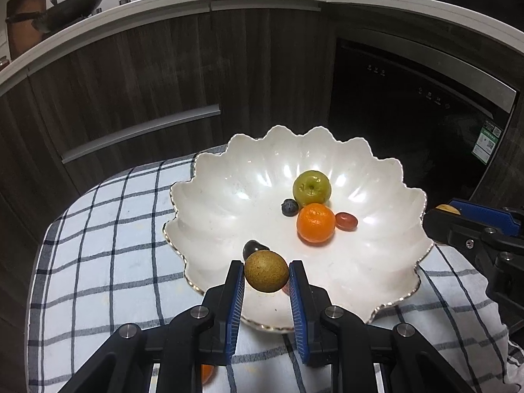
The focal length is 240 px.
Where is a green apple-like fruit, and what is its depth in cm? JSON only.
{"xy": [311, 188], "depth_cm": 27.5}
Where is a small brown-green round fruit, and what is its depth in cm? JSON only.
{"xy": [266, 271], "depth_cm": 11.0}
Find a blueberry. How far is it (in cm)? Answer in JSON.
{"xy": [289, 207], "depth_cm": 29.3}
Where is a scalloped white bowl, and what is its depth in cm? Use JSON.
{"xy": [229, 191], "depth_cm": 31.4}
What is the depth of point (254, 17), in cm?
53.9
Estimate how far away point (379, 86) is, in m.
0.55
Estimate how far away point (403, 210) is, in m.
0.25
